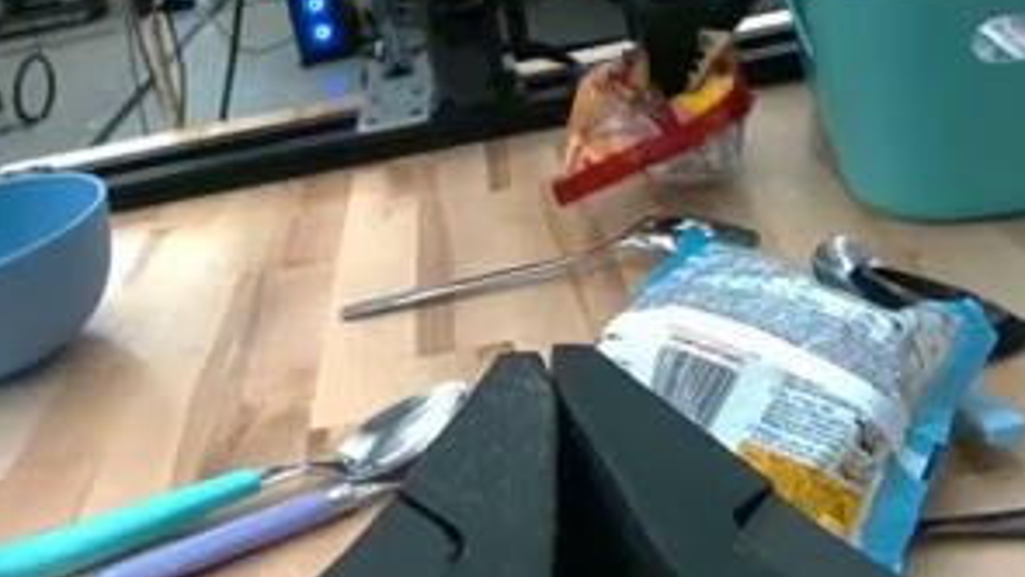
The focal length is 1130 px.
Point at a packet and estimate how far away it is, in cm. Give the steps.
Location: (818, 380)
Opposite edges: (623, 310), (942, 440)
Span in the image = √((942 − 623)² + (440 − 310)²) = 344 px
Real span ≈ 10.3 cm
Depth = focal length × real span / span in the image = 1130 × 10.3 / 344 = 33.8 cm
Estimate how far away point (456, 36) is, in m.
0.73
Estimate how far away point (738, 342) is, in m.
0.34
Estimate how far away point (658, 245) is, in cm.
53.6
